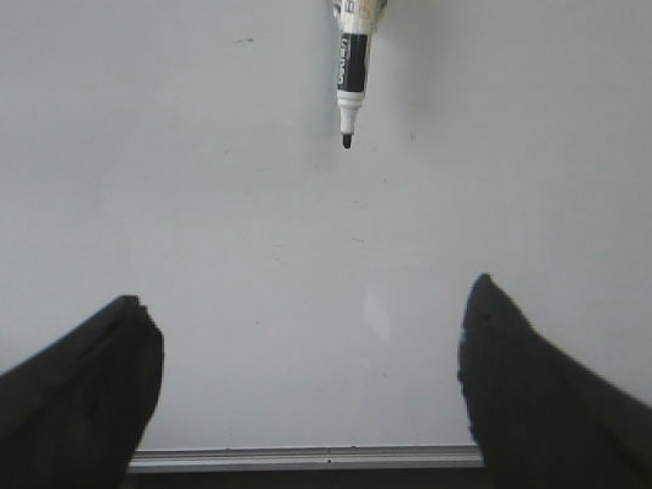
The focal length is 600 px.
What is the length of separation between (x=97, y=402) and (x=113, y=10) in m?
0.262

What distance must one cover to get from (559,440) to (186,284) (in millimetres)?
307

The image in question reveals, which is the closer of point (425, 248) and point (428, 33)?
point (428, 33)

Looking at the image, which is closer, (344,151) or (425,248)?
(344,151)

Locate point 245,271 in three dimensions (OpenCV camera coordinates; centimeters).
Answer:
(-4.9, 1.6, 36.5)

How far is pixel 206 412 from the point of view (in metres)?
0.412

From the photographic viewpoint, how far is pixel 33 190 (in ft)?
1.104

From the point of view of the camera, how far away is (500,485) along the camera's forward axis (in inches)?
3.93

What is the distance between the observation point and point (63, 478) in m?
0.080

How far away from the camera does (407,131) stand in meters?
0.331

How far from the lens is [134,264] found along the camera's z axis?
0.360m

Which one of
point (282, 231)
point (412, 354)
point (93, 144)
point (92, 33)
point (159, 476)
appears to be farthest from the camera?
point (159, 476)

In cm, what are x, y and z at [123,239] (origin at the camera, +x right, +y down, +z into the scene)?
(-11.9, -0.3, 35.2)

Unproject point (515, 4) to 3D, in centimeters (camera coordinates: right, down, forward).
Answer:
(9.7, -12.3, 30.4)

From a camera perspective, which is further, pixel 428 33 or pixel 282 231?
pixel 282 231

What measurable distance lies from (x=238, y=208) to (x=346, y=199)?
0.063m

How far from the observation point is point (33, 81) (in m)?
0.310

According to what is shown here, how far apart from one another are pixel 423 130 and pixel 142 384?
0.256 m

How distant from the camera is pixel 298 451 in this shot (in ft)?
1.415

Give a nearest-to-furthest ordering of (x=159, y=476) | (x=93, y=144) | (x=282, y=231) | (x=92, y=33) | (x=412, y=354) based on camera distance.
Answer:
(x=92, y=33) < (x=93, y=144) < (x=282, y=231) < (x=412, y=354) < (x=159, y=476)

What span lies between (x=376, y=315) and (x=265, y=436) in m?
0.122

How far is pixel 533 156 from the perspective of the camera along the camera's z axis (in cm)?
34.0

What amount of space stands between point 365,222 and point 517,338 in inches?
10.18
